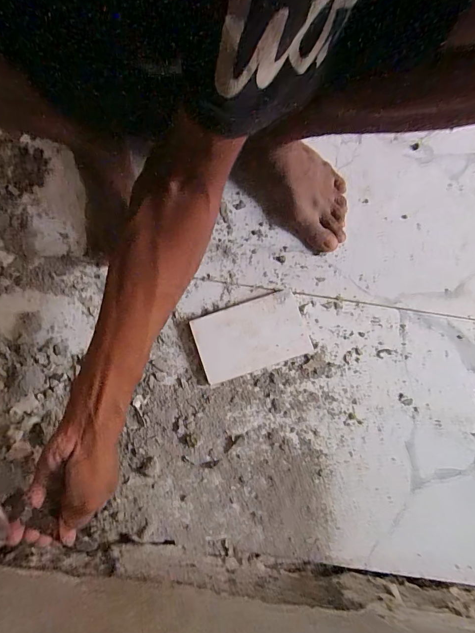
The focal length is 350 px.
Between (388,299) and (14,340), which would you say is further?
(388,299)

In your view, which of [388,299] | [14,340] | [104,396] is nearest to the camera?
[104,396]

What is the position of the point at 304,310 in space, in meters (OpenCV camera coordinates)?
(0.089, -0.006, 0.484)

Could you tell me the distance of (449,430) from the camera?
460mm

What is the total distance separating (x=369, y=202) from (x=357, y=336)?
19.9 centimetres

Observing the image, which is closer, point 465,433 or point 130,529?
point 130,529

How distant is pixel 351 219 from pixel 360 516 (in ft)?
1.298

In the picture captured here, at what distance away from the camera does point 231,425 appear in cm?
43.9

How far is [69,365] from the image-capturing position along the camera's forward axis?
1.427 feet

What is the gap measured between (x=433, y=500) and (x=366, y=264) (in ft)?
1.034

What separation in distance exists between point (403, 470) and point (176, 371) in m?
0.311

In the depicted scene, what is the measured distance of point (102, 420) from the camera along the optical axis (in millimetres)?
299

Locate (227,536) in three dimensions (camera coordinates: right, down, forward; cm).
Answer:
(-1.2, 26.6, 40.5)

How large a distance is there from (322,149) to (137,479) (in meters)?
0.528

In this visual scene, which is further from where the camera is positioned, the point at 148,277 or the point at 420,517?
the point at 420,517

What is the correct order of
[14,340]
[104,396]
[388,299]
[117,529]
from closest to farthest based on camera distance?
[104,396], [117,529], [14,340], [388,299]

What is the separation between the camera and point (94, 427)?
296 mm

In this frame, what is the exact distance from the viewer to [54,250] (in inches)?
18.83

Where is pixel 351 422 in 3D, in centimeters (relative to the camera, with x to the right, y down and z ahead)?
(14.6, 13.8, 45.4)

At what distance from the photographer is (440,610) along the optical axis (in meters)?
0.347

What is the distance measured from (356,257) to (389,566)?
0.393 meters

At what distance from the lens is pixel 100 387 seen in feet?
0.986

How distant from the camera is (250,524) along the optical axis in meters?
0.411
